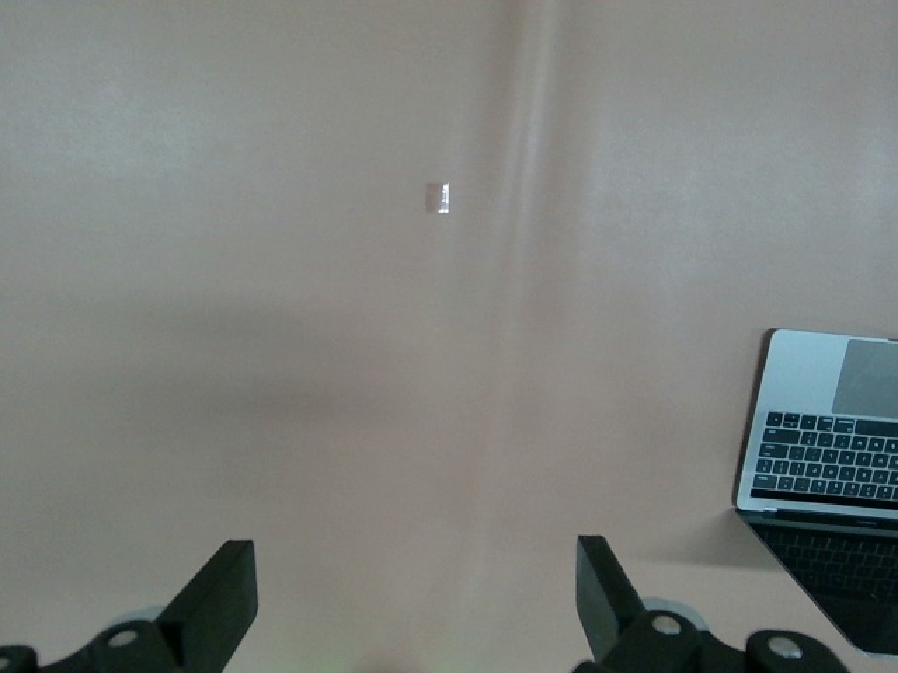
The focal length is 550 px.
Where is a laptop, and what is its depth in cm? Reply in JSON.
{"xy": [818, 470], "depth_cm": 60.6}
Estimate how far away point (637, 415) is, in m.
0.603
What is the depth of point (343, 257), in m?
0.576
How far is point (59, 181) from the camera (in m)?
0.567
